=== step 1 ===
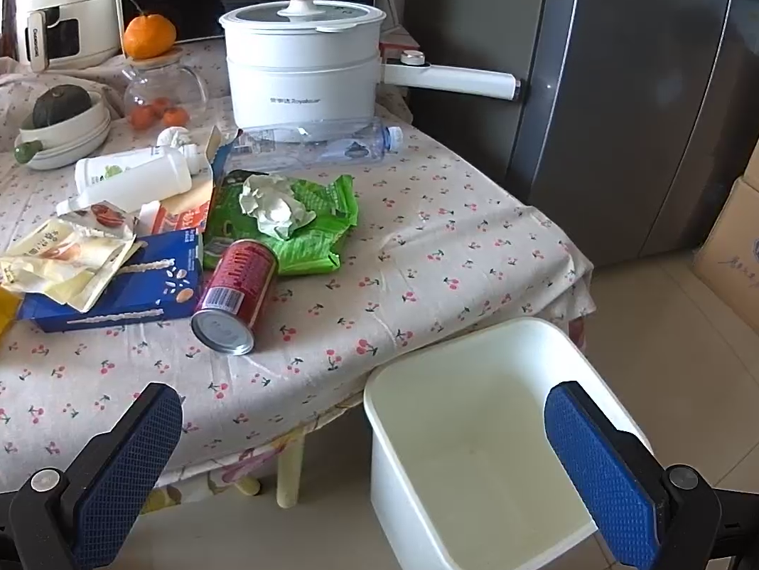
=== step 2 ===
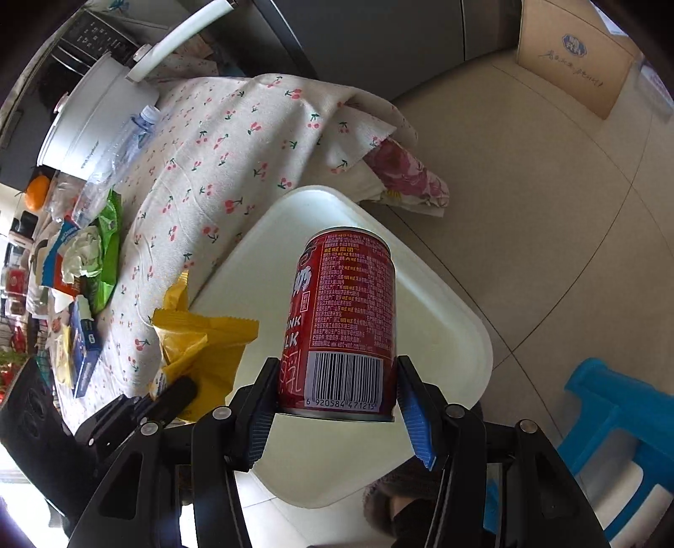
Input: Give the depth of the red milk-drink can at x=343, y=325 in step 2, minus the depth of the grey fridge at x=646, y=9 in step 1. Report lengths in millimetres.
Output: -376 millimetres
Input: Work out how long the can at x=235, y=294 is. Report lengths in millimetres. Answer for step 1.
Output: 94 millimetres
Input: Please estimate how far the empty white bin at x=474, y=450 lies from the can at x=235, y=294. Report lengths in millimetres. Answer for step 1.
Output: 382 millimetres
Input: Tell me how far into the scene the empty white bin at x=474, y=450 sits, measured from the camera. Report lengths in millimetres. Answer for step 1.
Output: 512 millimetres
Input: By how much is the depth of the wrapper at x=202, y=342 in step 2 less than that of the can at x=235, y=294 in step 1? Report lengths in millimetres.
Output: 166 millimetres
